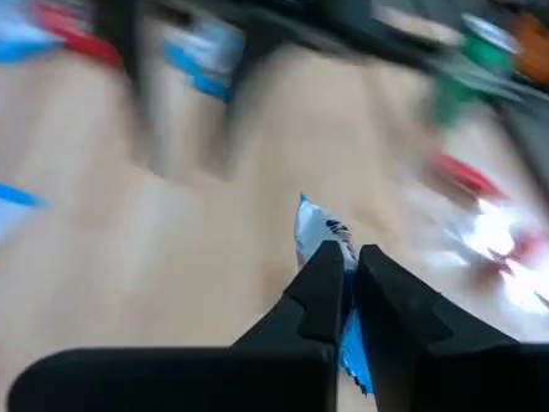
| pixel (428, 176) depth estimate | 0.424 metres |
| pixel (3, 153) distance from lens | 0.312 metres |
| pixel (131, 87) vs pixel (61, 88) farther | pixel (61, 88) |
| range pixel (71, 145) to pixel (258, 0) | 0.211 metres |
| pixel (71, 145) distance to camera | 0.331 metres |
